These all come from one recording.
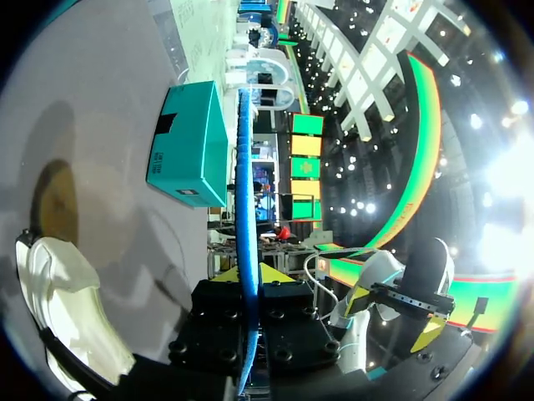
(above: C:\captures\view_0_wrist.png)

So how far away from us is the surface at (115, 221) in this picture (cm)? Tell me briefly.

23.1 centimetres.

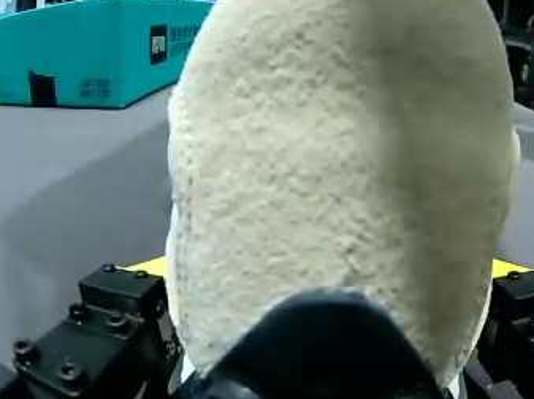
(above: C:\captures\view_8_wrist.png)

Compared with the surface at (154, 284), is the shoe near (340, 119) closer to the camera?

yes

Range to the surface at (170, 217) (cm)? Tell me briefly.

Approximately 19.0 centimetres.

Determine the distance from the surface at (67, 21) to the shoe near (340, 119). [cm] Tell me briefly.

My estimate is 44.6 centimetres.

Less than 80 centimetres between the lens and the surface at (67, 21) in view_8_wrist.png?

yes

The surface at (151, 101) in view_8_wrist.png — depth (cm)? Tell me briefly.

Depth: 41.6 centimetres.

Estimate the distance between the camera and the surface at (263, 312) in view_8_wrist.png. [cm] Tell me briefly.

Close to 5.6 centimetres.

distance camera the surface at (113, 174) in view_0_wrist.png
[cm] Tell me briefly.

That's 22.5 centimetres.

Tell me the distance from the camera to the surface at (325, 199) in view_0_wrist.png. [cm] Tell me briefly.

About 715.5 centimetres.

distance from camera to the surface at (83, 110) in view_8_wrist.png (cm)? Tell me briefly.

The surface at (83, 110) in view_8_wrist.png sits about 38.6 centimetres away.

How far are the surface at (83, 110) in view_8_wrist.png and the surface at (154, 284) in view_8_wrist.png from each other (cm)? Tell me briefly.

Estimated: 39.7 centimetres.

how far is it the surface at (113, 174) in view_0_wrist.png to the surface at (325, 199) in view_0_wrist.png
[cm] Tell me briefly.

Roughly 754.5 centimetres.

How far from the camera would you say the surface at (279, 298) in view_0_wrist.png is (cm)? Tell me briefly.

Close to 7.1 centimetres.

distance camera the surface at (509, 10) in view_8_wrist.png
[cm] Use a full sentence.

The camera is 166.4 centimetres from the surface at (509, 10) in view_8_wrist.png.

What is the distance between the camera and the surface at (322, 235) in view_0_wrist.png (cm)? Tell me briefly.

About 662.6 centimetres from the camera.

